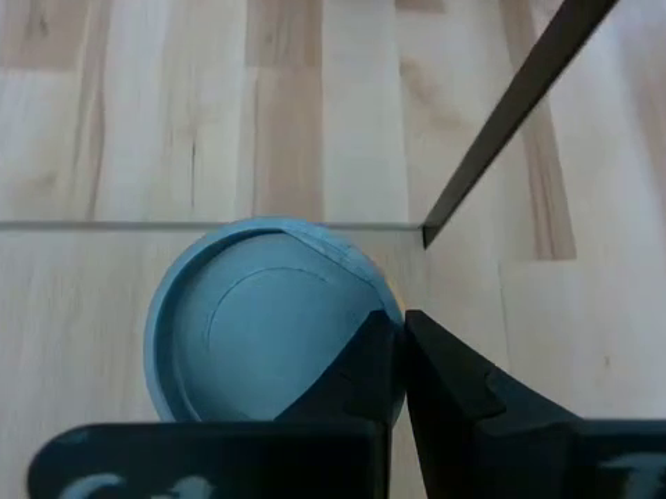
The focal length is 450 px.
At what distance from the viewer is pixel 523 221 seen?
9.01 inches

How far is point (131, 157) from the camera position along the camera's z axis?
0.23 metres

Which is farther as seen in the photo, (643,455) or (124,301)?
(124,301)

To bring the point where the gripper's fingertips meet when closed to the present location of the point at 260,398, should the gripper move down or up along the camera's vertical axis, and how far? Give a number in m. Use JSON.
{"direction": "down", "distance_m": 0.018}

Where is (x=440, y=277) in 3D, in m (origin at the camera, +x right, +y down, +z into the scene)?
(0.053, 0.014, 0.218)

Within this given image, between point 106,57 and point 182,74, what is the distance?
43mm

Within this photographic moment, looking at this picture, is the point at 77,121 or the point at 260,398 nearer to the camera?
the point at 260,398

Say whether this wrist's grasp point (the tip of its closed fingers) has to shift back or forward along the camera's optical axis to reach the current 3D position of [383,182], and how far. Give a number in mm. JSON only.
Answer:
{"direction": "forward", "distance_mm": 125}

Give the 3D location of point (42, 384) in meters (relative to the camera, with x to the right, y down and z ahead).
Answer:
(-0.125, 0.058, 0.197)

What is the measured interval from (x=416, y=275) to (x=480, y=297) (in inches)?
1.30

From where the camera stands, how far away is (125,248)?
21.8 cm

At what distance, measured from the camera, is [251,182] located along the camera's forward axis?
23.1cm

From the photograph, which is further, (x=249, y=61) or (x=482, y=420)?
(x=249, y=61)

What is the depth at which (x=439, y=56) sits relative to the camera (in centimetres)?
26.0

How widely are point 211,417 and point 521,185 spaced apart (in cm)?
19.3

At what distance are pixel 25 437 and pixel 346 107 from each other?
0.21 metres

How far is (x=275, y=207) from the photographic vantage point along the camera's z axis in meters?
0.23

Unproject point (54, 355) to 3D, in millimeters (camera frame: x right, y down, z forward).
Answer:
(-122, 47, 201)

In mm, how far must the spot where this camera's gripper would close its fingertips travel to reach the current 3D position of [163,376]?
62

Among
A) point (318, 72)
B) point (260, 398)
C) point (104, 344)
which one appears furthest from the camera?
point (318, 72)

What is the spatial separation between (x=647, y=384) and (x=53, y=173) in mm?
307

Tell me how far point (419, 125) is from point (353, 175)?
0.159ft

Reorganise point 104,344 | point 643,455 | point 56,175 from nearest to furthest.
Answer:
point 643,455
point 104,344
point 56,175

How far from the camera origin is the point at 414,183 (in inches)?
9.19

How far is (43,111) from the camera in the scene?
240 mm

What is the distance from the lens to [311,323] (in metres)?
0.12

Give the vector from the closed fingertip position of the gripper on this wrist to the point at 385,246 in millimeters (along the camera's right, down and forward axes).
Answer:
(10, -22, 114)
